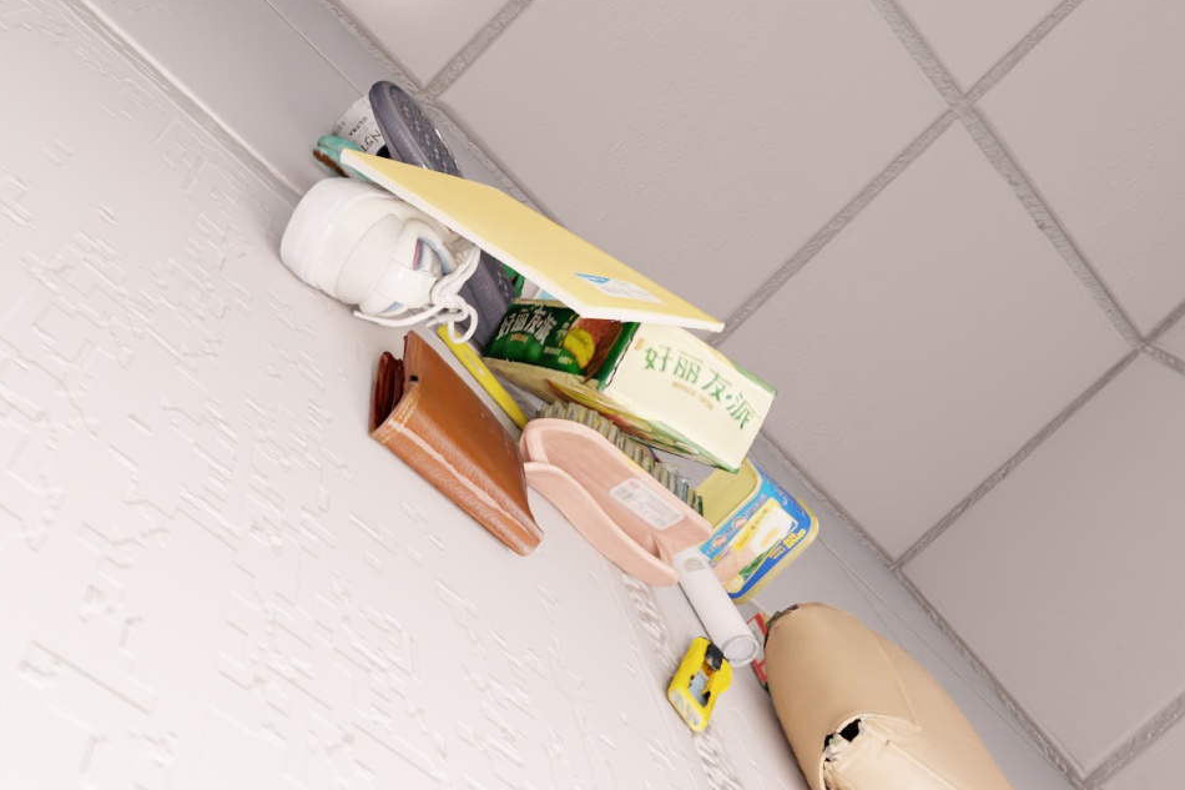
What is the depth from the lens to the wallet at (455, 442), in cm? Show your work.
Opposite edges: (376, 367), (542, 535)
Physical span across the view ≈ 12.4 cm
Span in the image = √((542 - 376)² + (535 - 367)²) = 236 px
Focal length ≈ 1140 px
Distance from the camera = focal length × physical span / span in the image = 1140 × 12.4 / 236 = 59.9 cm
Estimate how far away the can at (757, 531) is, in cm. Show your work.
Opposite edges: (704, 479), (785, 568)
Physical span across the view ≈ 9.8 cm
Span in the image = √((785 - 704)² + (568 - 479)²) = 120 px
Distance from the camera = focal length × physical span / span in the image = 1140 × 9.8 / 120 = 93.1 cm
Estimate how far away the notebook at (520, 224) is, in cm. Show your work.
Opposite edges: (318, 143), (721, 330)
Physical span across the view ≈ 26.4 cm
Span in the image = √((721 - 318)² + (330 - 143)²) = 444 px
Distance from the camera = focal length × physical span / span in the image = 1140 × 26.4 / 444 = 67.8 cm
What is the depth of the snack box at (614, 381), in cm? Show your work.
Opposite edges: (504, 317), (760, 427)
Physical span across the view ≈ 19.5 cm
Span in the image = √((760 - 504)² + (427 - 317)²) = 279 px
Distance from the camera = focal length × physical span / span in the image = 1140 × 19.5 / 279 = 79.7 cm
